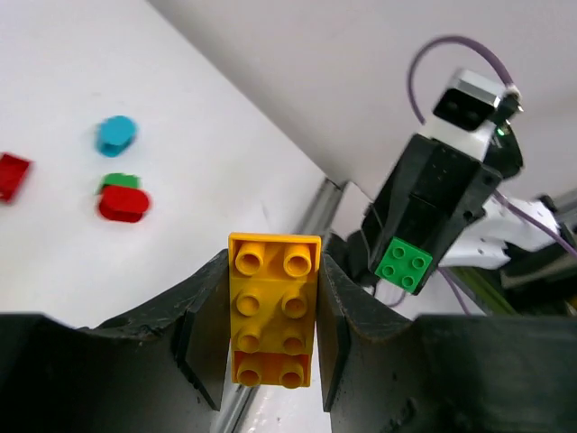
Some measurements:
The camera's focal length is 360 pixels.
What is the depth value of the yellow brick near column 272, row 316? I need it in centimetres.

About 13.3 centimetres

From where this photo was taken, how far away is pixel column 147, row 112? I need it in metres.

About 0.603 metres

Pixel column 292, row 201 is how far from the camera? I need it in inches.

About 28.4 inches

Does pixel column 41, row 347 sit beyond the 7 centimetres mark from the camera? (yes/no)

No

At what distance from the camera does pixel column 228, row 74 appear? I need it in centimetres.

About 80.1 centimetres

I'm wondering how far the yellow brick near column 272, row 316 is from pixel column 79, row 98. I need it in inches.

About 21.9 inches

